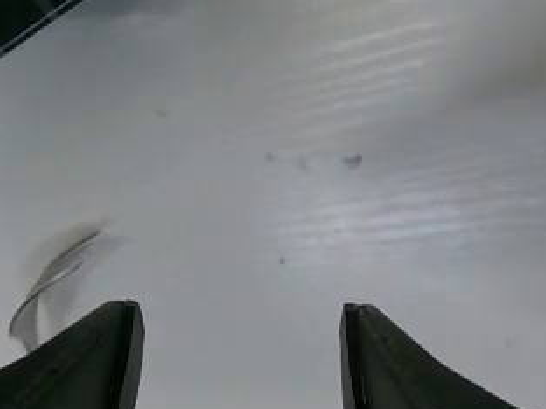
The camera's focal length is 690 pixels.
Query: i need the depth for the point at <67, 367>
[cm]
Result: around 10.5 centimeters
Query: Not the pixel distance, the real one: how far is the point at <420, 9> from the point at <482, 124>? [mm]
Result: around 34 millimeters
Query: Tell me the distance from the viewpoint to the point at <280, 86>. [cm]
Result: around 20.1 centimeters
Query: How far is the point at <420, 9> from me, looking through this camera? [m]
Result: around 0.175 meters
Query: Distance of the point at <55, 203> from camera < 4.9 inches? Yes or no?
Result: no
